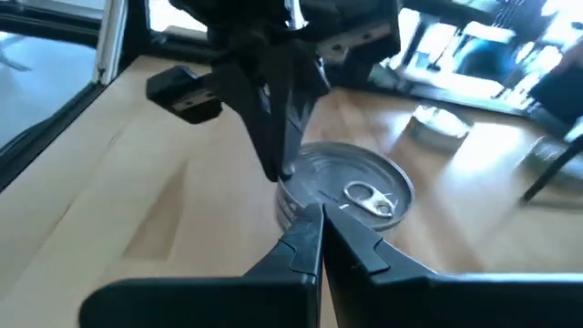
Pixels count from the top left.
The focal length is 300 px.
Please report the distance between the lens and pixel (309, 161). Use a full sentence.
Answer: Seen from the camera, pixel (309, 161) lies at a depth of 19.5 centimetres.
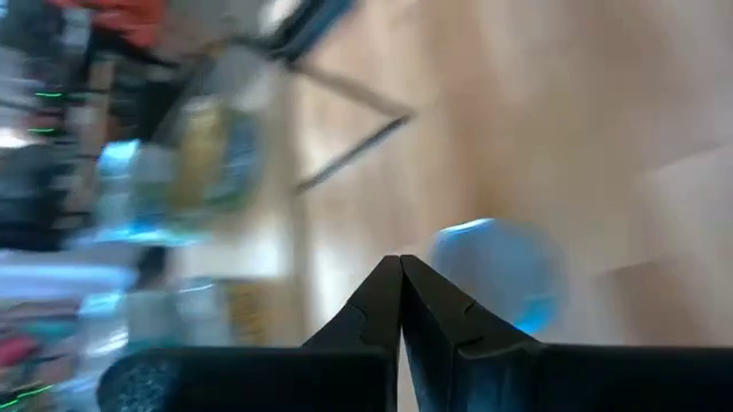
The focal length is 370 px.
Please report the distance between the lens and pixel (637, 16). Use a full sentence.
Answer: Seen from the camera, pixel (637, 16) lies at a depth of 23.2 centimetres.
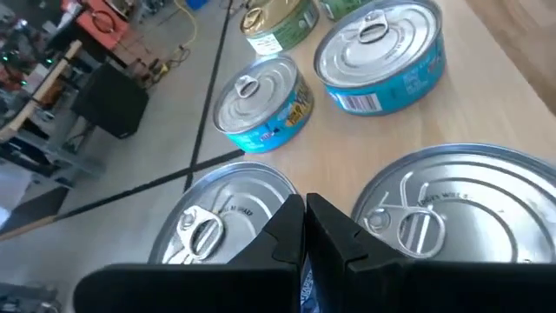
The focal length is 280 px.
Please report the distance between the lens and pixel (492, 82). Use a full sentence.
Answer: Seen from the camera, pixel (492, 82) lies at a depth of 16.2 centimetres.
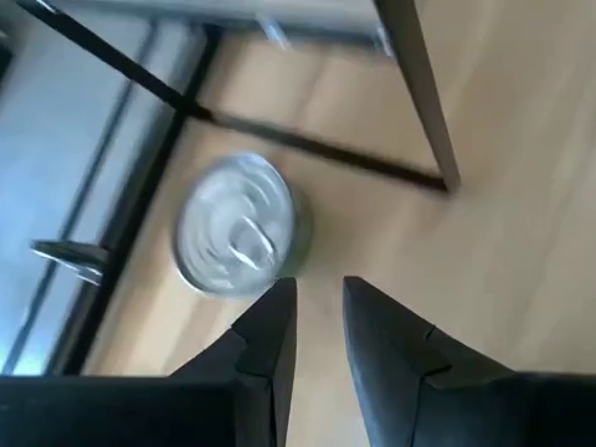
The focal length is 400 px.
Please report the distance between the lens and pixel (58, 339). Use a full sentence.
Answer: Seen from the camera, pixel (58, 339) lies at a depth of 30.0 centimetres.
